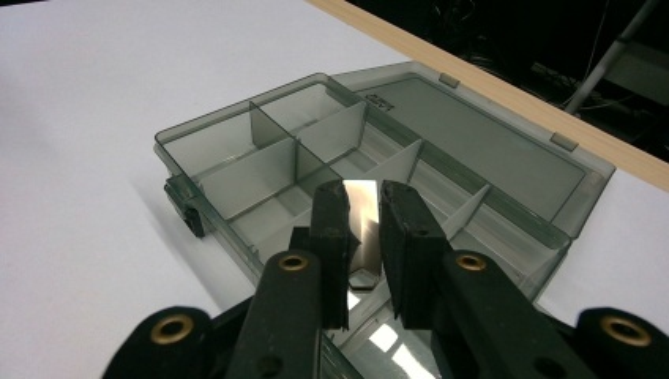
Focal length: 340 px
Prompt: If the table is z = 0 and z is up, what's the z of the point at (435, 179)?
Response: 19mm

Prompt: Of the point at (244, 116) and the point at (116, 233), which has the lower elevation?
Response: the point at (116, 233)

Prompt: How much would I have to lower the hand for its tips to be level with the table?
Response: 86mm

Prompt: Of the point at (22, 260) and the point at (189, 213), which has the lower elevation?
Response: the point at (22, 260)

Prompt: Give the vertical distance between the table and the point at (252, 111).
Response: 35mm

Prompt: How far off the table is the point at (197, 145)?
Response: 27mm

